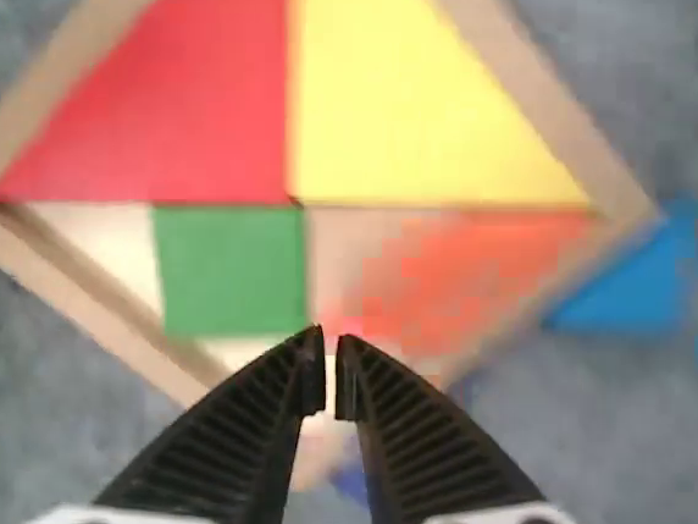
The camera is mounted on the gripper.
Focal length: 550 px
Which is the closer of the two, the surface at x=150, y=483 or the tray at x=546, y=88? the surface at x=150, y=483
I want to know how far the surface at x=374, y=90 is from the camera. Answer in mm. 118 millimetres
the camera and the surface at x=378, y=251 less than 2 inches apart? no
